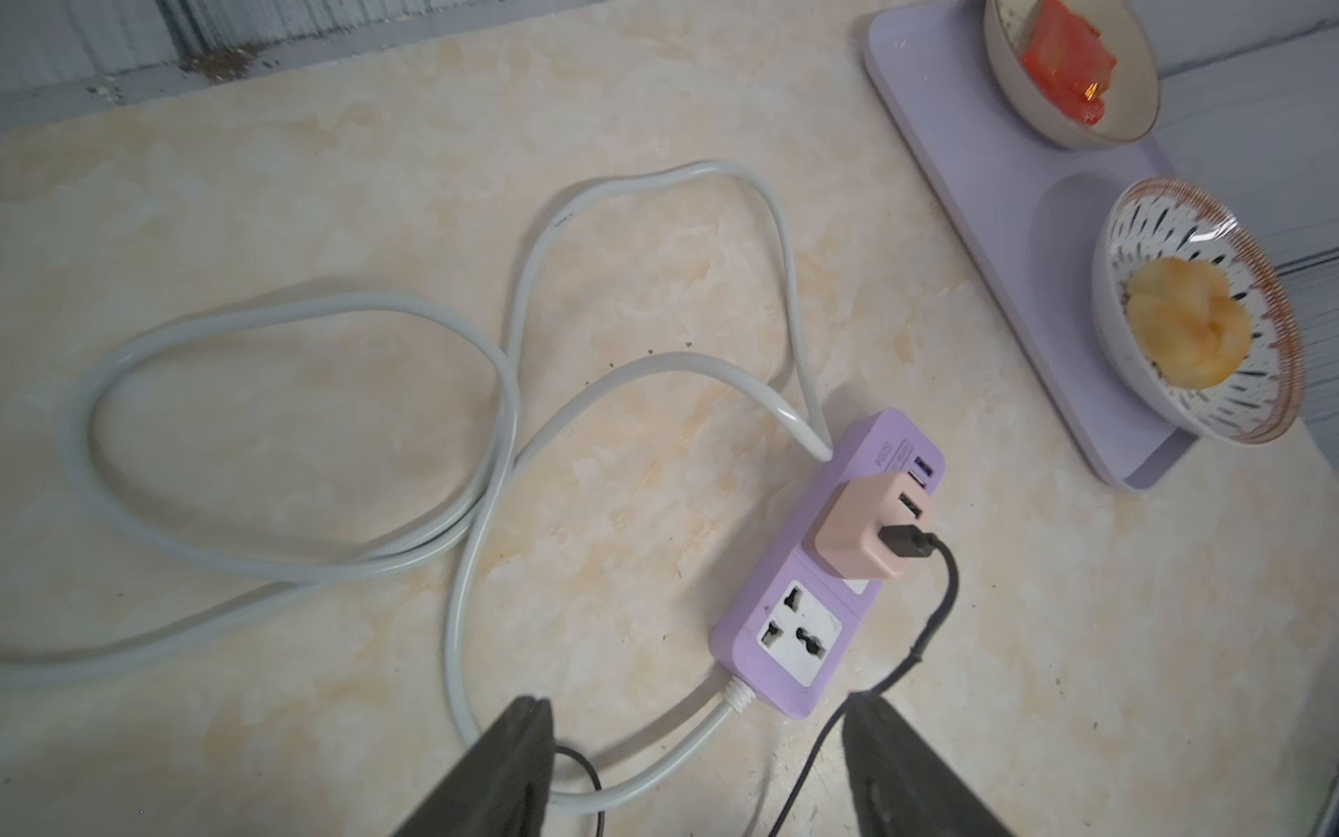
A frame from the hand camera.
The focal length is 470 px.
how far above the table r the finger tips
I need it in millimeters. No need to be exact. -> 133 mm
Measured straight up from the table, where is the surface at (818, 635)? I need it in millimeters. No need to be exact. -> 26 mm
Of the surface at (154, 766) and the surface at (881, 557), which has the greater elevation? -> the surface at (881, 557)
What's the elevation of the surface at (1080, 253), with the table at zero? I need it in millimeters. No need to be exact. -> 15 mm
